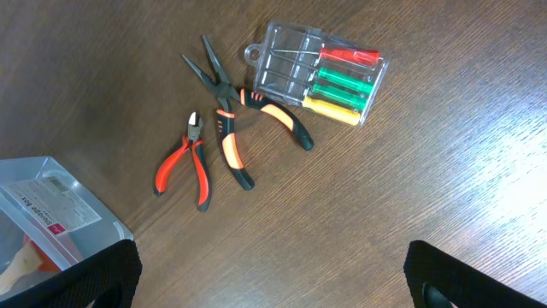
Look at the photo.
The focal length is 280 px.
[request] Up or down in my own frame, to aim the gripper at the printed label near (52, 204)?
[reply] down
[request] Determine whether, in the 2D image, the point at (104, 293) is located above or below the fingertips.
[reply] below
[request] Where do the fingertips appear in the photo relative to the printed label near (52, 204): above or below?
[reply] below
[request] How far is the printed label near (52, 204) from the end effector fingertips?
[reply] 32.4cm
